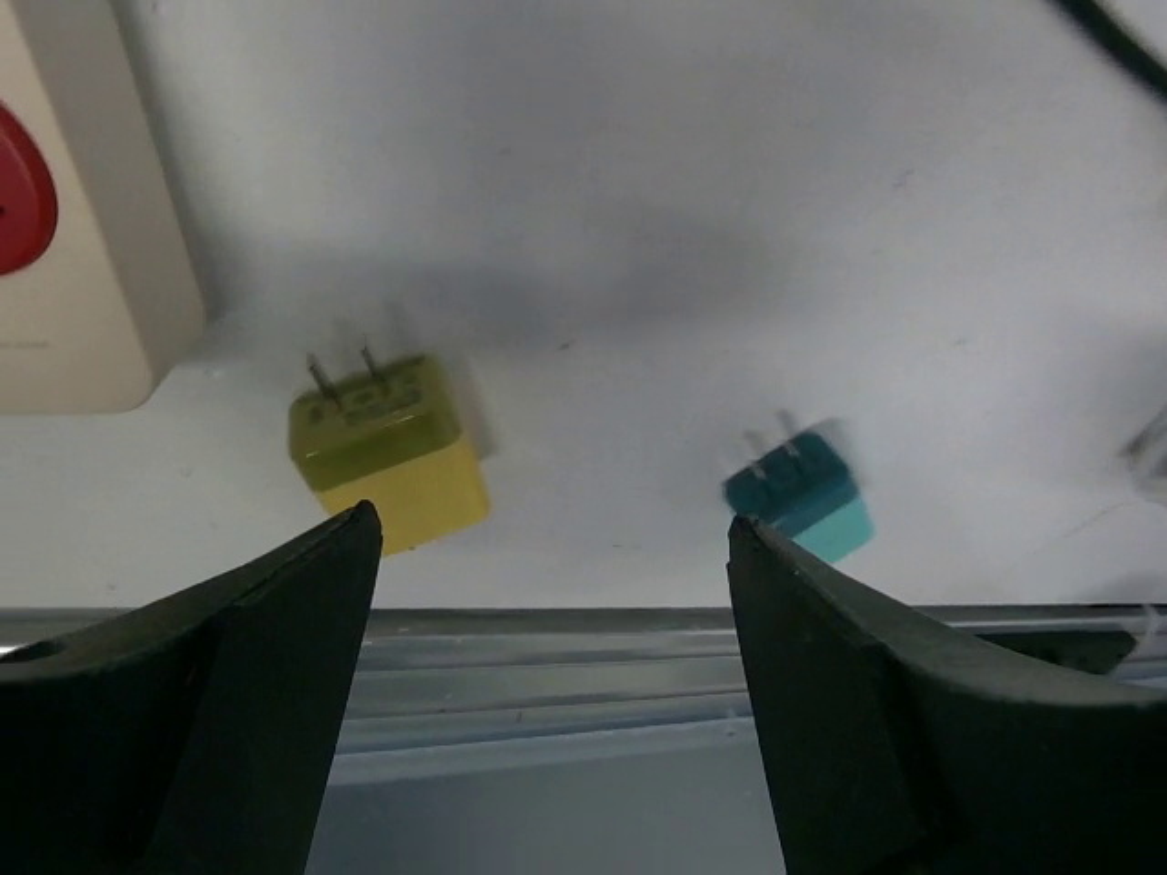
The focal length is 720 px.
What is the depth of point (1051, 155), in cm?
21.4
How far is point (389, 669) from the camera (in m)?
0.27
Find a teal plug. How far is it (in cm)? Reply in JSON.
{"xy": [799, 487], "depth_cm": 24.4}
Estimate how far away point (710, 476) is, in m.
0.26
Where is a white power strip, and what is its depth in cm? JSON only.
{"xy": [99, 305], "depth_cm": 12.9}
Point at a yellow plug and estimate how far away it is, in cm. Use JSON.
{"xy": [378, 436], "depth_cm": 17.5}
